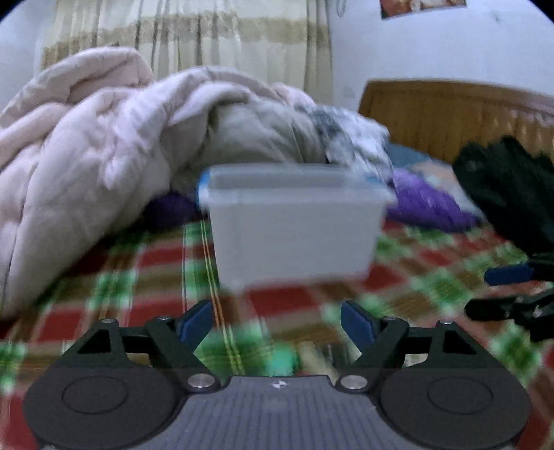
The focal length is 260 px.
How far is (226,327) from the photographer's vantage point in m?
0.294

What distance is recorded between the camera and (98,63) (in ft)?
1.356

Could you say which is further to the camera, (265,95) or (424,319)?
(265,95)

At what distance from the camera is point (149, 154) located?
0.454 meters

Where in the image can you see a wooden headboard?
(450, 114)

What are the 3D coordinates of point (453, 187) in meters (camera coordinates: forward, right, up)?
(0.730, 0.616, 0.196)

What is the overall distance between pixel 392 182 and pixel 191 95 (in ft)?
1.799

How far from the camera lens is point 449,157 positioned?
102.3 centimetres

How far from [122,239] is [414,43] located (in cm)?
181.0

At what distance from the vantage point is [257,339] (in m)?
0.278

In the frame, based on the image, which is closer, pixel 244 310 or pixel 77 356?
pixel 77 356

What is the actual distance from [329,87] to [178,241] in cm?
218.7

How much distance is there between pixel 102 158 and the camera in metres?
0.360

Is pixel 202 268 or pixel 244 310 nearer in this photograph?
pixel 244 310

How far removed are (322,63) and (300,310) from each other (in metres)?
2.348

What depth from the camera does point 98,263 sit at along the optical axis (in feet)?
1.356

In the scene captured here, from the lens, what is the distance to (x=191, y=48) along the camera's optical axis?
1.494 meters

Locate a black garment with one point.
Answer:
(508,186)

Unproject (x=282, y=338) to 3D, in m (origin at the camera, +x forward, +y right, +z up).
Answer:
(0.279, 0.006, -0.107)
